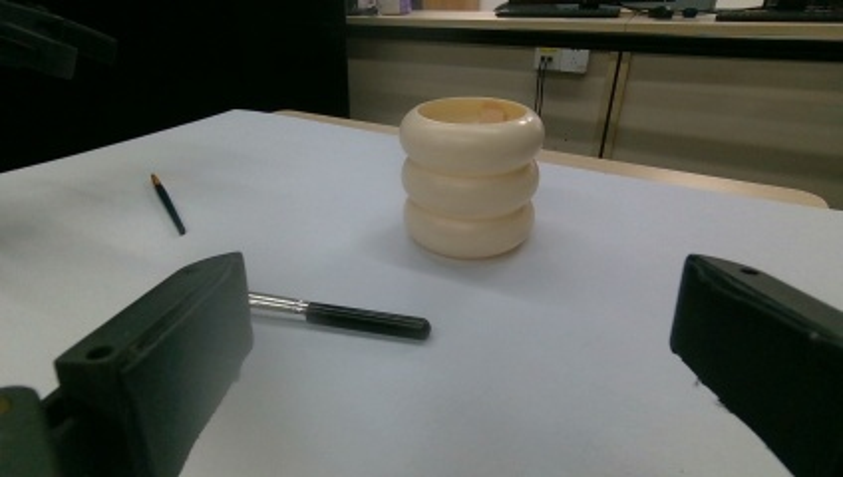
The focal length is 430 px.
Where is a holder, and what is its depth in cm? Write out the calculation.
Pixel: (472, 179)
Endpoints: (402, 178), (537, 178)
Size in pixels = 537 - 402 = 135 px
Physical size: about 9.5 cm
Depth = focal length * physical size / size in pixels = 430 * 9.5 / 135 = 30.3 cm
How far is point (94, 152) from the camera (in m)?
0.544
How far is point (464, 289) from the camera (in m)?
0.288
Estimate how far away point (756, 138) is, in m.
1.272
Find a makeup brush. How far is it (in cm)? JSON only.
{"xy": [348, 318], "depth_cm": 25.2}
